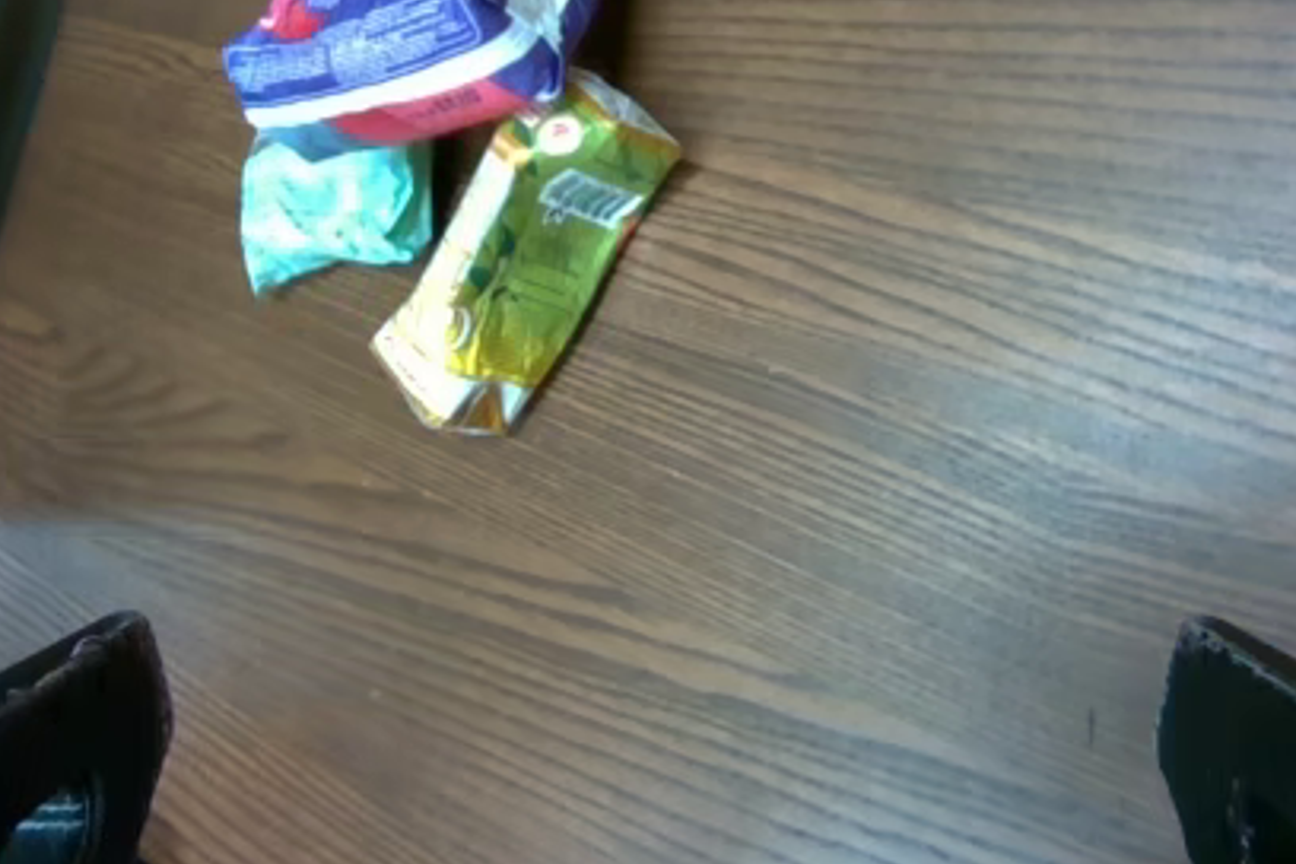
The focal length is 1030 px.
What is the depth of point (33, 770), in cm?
7.6
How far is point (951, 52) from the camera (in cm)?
34.8
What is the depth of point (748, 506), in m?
0.358
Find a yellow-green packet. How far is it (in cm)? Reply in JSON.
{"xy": [471, 341], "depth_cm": 36.1}
